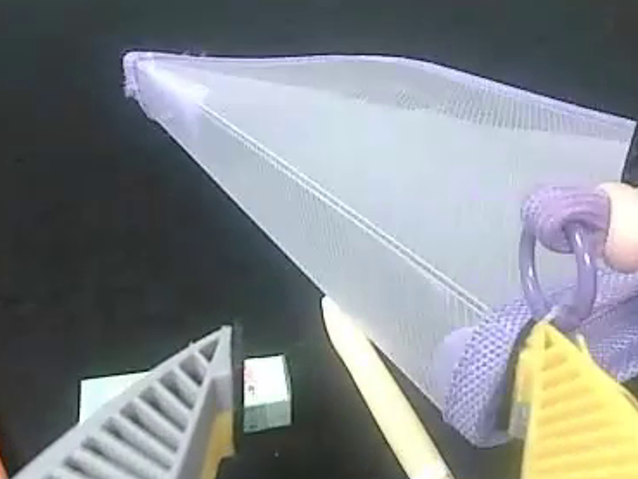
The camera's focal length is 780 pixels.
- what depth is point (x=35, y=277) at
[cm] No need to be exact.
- 30 cm
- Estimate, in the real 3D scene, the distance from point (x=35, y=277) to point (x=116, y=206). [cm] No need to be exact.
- 4 cm
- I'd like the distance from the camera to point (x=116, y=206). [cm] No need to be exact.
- 33 cm
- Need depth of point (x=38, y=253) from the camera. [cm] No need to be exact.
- 31 cm
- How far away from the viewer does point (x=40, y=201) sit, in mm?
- 333 mm
